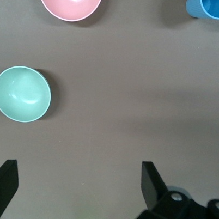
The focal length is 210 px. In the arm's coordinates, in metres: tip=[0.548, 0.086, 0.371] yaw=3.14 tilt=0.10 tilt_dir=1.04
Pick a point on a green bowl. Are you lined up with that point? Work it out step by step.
Green bowl: at (22, 94)
Spot straight below the gripper: (97, 82)
Offset right in the picture ≈ -0.192 m
Offset up in the picture ≈ -0.028 m
Picture right, in the arm's axes = (cos(yaw), sin(yaw)) = (cos(3.14), sin(3.14)) = (-1.000, 0.002)
Picture up, in the arm's axes = (-sin(yaw), cos(yaw)) = (-0.002, -1.000)
Move = offset right · picture right + offset up · picture up = -0.192 · (-1.000, 0.002) + (-0.028) · (-0.002, -1.000) = (0.192, 0.028) m
Goal = tip + move = (0.548, 0.086) + (0.192, 0.028) = (0.740, 0.114) m
Distance to move = √(0.192² + 0.028²) = 0.194 m
Lined up (within 0.02 m)? 0.194 ≥ 0.02, so no
